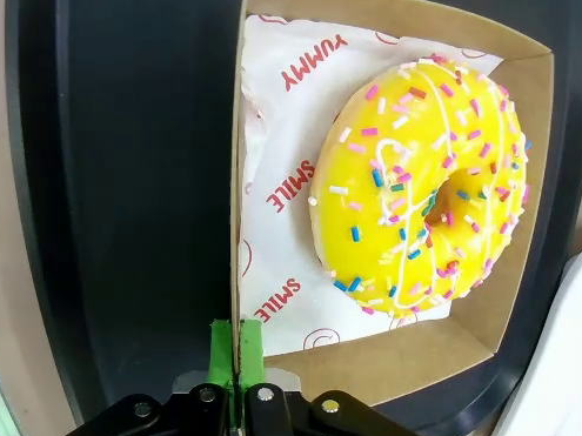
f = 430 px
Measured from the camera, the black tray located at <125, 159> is 0.138m away.
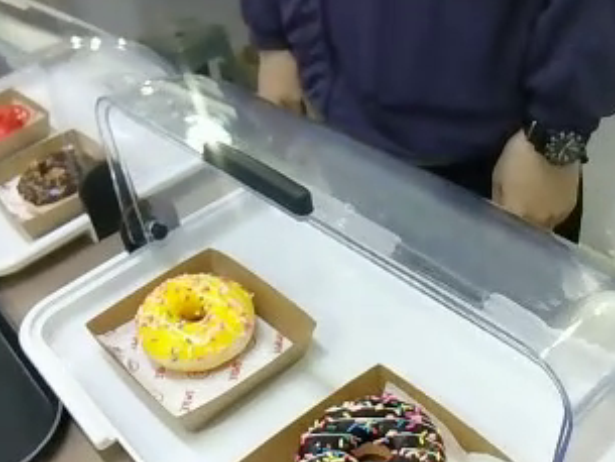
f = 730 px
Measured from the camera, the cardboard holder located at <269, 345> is 0.560m away.
